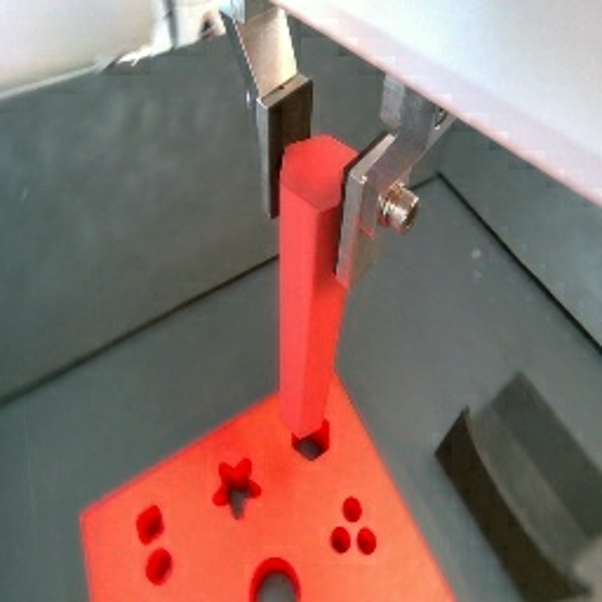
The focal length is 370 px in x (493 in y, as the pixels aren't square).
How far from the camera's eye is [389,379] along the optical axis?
40.4 centimetres

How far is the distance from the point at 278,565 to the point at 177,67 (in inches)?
15.51

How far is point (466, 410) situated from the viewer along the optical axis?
1.020 feet

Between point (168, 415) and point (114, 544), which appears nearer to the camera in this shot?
point (114, 544)

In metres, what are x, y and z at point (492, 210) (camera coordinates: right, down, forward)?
(0.279, -0.098, 0.514)

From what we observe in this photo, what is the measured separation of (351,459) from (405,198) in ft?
0.78

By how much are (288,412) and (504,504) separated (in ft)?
0.63

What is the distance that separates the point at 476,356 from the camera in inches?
16.52

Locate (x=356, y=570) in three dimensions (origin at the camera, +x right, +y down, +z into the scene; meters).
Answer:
(0.046, 0.149, 0.272)

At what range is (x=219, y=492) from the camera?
30.1cm

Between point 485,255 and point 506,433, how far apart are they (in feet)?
0.65

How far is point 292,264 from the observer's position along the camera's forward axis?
15.2cm

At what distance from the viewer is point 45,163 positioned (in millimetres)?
373

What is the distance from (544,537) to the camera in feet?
1.06

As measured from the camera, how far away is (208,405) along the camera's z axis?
0.39 m

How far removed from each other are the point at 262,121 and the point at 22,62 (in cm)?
81.4

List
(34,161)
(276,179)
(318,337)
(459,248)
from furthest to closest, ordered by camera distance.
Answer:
1. (459,248)
2. (34,161)
3. (318,337)
4. (276,179)

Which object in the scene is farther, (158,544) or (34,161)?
(34,161)

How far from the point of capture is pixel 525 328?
43.9 centimetres

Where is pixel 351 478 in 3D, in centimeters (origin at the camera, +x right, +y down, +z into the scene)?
(4.8, 10.9, 30.4)

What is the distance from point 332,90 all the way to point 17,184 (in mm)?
372

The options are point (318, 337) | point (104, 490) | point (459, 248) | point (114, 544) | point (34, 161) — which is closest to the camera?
point (318, 337)

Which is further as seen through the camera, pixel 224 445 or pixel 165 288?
pixel 165 288
